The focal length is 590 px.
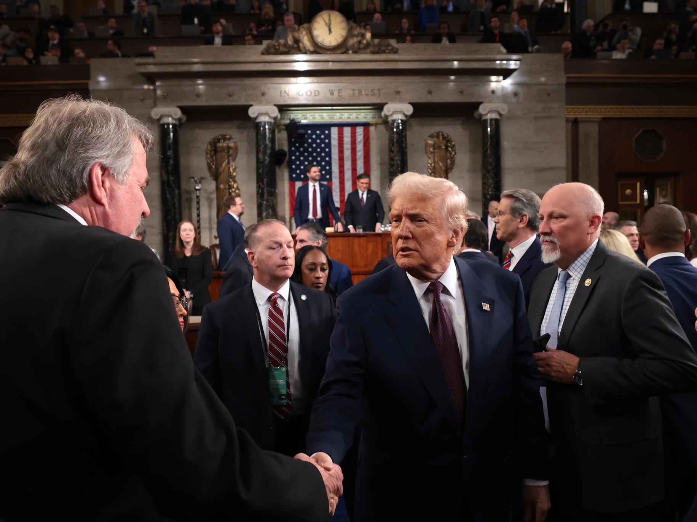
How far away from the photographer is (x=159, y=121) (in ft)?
40.2

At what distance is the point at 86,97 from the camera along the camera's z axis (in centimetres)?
1284

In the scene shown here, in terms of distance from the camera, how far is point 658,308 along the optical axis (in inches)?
86.5

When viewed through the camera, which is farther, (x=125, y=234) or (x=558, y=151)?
(x=558, y=151)

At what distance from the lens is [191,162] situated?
1294cm

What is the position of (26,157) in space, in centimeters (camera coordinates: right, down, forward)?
(-69, -22, 127)

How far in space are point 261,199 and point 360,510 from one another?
10.4 metres

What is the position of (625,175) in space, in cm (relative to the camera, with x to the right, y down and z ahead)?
(638, -196, 1368)

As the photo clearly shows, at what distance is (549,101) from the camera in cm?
1277

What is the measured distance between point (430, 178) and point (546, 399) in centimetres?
110

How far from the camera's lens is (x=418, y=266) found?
2.26 meters

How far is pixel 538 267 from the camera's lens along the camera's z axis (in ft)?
12.3

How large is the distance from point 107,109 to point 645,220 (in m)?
2.81

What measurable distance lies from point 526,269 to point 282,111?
9873 millimetres

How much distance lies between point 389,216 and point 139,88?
1150 centimetres

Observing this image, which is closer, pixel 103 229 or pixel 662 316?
pixel 103 229

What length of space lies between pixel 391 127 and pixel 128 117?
36.9 ft

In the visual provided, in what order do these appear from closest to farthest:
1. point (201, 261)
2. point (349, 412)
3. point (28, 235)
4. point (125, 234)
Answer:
point (28, 235)
point (125, 234)
point (349, 412)
point (201, 261)

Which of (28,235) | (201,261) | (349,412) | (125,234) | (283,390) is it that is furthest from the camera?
(201,261)

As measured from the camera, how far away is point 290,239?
11.5 feet

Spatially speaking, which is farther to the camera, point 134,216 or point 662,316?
point 662,316

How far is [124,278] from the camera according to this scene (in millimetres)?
1106

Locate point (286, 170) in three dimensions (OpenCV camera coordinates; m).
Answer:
(-1.37, -1.99, 13.08)
